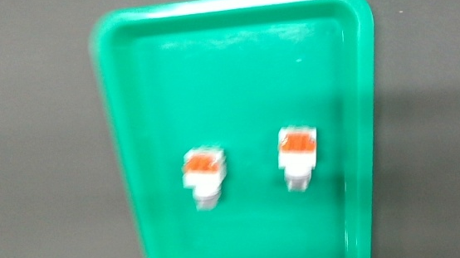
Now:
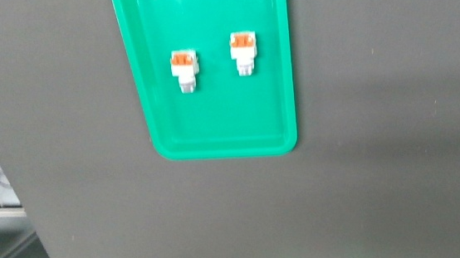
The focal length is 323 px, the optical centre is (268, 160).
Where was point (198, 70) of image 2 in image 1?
[224, 175]
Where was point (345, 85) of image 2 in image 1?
[446, 204]
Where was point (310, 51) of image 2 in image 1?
[398, 156]
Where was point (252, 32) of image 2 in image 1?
[313, 130]
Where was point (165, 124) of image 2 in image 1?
[171, 245]
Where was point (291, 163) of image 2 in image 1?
out of view
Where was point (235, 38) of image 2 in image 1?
[288, 138]
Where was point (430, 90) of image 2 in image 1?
out of view
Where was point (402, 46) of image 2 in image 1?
out of view
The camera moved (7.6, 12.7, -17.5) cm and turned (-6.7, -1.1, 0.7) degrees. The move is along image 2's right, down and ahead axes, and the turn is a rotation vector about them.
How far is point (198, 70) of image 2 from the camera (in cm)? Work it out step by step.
Same point in image 1: (224, 175)
Lens distortion: small
Corrected for the turn = (224, 175) rotated by (6.7, 1.1, -0.7) degrees = (230, 138)
Parallax in y = 138 − 70 = 68 px
Pixels from centre = 138 − 160 = -22 px
Depth = (focal length × move down − pixels from centre × move ahead) ÷ parallax = (323 × 12.7 − (-22) × (-17.5)) ÷ 68 = (4102.1 − 385) ÷ 68 = 3717.1 ÷ 68 = 54.7 cm
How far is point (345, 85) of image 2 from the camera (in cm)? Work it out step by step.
Same point in image 1: (446, 204)
Lens distortion: small
Corrected for the turn = (446, 204) rotated by (6.7, 1.1, -0.7) degrees = (453, 164)
Parallax in x = 453 − 345 = 108 px
Pixels from centre = 453 − 268 = 185 px
Depth = (focal length × move right − pixels from centre × move ahead) ÷ parallax = (323 × 7.6 − 185 × (-17.5)) ÷ 108 = (2454.8 − (-3237.5)) ÷ 108 = 5692.3 ÷ 108 = 52.7 cm
